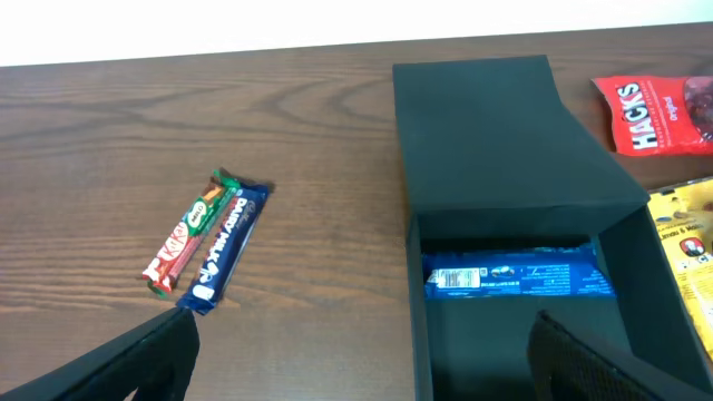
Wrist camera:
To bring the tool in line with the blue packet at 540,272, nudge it right.
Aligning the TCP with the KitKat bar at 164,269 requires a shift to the left.
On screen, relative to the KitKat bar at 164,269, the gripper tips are lower.
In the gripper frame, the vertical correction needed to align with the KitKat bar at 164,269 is 15.2 cm down.
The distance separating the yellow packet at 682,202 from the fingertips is 41.0 cm.
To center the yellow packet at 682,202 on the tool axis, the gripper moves 31.7 cm right and 8.4 cm down.
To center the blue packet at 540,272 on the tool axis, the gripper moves 16.1 cm right and 12.6 cm down.
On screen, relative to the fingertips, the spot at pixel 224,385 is lower.
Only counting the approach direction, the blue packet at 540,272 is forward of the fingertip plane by 18.9 cm.
